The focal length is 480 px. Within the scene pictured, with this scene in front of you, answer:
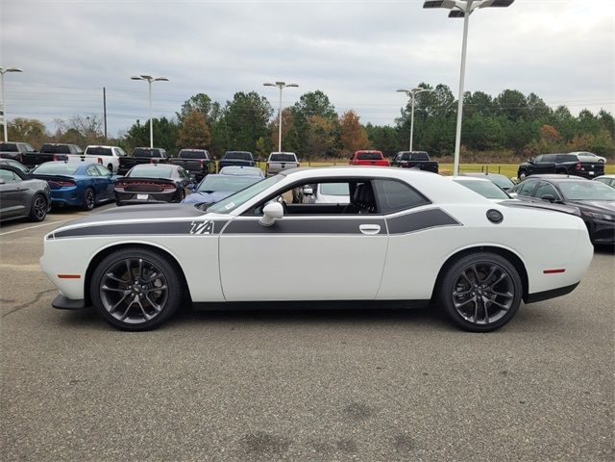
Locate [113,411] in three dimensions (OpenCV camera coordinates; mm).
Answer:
(-1208, 1124, 3006)

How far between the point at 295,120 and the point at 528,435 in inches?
3063

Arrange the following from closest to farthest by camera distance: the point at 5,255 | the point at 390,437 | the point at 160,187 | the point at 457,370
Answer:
the point at 390,437, the point at 457,370, the point at 5,255, the point at 160,187

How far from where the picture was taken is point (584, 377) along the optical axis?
360cm

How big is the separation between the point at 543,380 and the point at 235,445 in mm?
2296

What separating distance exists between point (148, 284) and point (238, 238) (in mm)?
923

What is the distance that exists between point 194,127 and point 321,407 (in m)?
67.2

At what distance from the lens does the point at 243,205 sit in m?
4.43

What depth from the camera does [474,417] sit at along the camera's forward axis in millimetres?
3016

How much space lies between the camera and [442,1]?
1689cm

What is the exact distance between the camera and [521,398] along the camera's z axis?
10.7 feet

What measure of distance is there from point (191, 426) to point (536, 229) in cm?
348

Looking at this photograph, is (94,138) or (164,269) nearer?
(164,269)

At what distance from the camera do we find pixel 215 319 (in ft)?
15.6

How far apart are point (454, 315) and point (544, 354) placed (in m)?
0.80

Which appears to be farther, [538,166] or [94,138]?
[94,138]

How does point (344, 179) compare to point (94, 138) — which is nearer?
point (344, 179)

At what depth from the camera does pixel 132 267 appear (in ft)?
14.2

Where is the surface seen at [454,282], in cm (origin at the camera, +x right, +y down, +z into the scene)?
(135, 47, 444)

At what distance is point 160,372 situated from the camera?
3561 mm

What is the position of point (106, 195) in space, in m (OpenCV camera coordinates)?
(-6.34, -1.10, 15.17)

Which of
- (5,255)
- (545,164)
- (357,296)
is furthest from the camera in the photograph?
(545,164)

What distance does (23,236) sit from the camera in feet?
31.4
